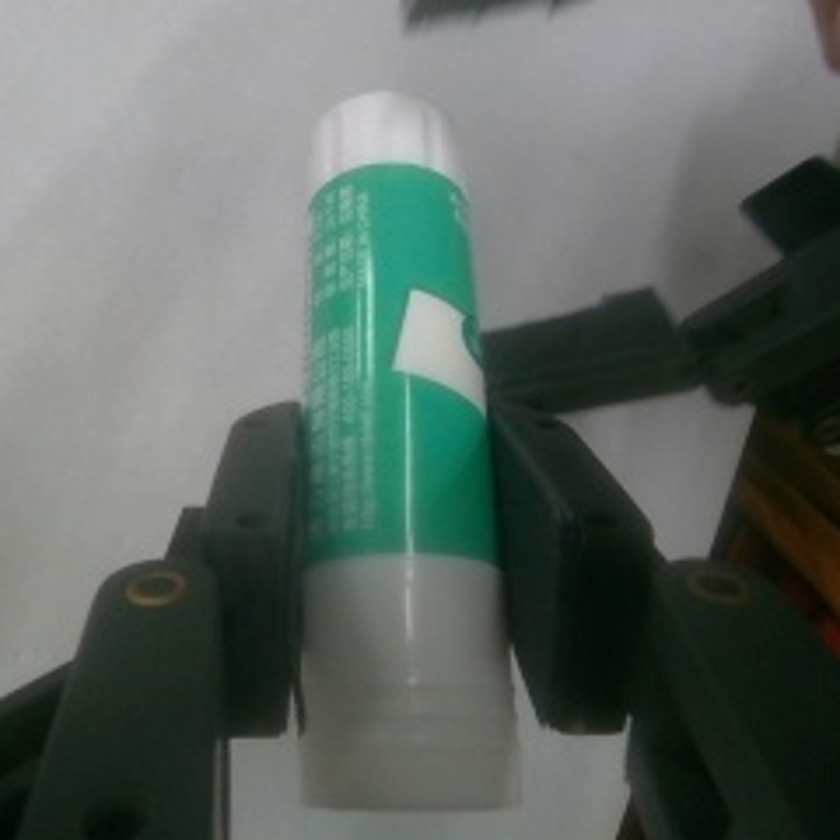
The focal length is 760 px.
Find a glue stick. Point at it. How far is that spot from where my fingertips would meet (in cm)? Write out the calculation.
Where the fingertips would meet: pixel (387, 471), depth ≈ 11.4 cm
Glue stick: pixel (407, 691), depth ≈ 7.2 cm
Forward = object depth − fingertip depth = 7.2 − 11.4 = -4.2 cm
Right of the fingertips ≈ -0.2 cm
Down from the fingertips ≈ 1.8 cm
Distance = √(forward² + right² + down²) = √((-4.2)² + (-0.2)² + 1.8²) = 4.6 cm
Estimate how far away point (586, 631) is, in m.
0.067
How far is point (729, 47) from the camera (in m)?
0.279
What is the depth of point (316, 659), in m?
0.077
